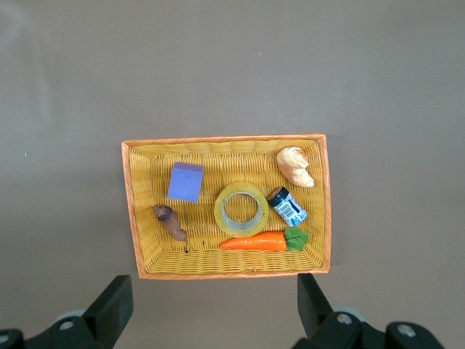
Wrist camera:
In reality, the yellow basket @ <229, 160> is 39 centimetres wide.
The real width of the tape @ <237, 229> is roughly 11 centimetres.
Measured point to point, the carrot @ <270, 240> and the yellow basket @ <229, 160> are 19 centimetres apart.
